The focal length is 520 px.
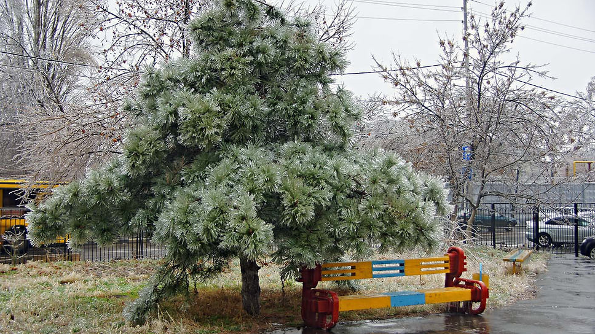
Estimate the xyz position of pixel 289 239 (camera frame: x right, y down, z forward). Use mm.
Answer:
(-85, 795, 5734)

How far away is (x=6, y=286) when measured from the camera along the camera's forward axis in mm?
9000

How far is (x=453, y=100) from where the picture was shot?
42.5 feet

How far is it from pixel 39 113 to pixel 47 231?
23.2ft

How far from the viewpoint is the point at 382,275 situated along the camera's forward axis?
698cm

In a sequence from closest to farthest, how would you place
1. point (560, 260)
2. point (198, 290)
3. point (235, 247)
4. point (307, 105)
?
point (235, 247), point (307, 105), point (198, 290), point (560, 260)

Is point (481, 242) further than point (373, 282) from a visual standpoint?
Yes

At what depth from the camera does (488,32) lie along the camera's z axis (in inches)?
469

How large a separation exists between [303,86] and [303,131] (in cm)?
55

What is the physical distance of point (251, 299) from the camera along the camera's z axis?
7234 millimetres

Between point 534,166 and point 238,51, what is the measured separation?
8684 mm

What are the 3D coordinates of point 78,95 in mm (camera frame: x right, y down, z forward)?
(-7159, -2339, 17016)

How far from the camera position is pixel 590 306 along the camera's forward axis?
27.7 feet

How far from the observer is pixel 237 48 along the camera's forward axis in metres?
6.46

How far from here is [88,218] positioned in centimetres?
636

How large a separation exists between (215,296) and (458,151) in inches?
282

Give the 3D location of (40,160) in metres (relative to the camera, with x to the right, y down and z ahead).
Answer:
(-5.85, -0.15, 11.87)

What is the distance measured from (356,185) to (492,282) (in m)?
5.33

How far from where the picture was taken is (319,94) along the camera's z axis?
6.65 meters

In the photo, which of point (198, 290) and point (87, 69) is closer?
point (198, 290)

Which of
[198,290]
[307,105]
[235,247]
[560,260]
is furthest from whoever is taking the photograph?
[560,260]

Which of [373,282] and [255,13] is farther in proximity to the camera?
[373,282]

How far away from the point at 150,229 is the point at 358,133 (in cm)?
501
